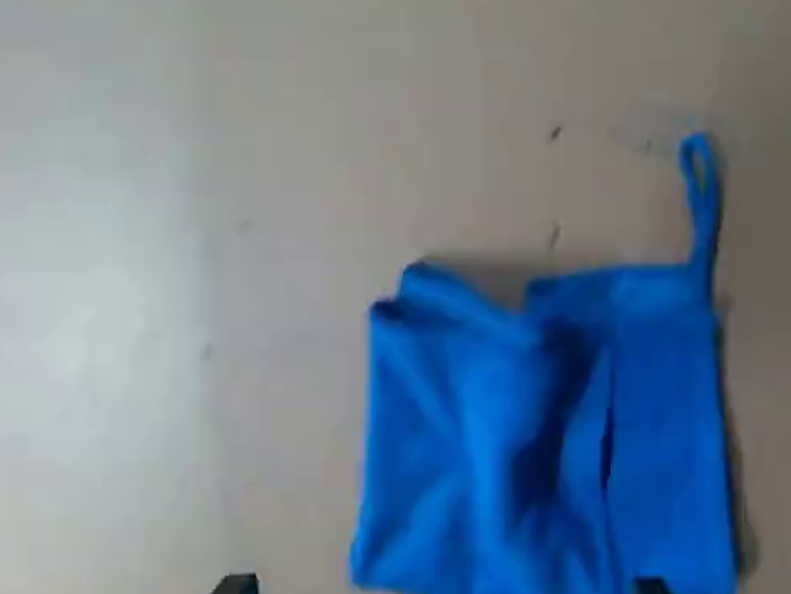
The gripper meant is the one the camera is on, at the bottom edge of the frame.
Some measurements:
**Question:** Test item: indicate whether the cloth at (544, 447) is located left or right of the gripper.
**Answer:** right

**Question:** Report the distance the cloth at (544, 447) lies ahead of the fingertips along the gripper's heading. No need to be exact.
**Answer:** 96 millimeters

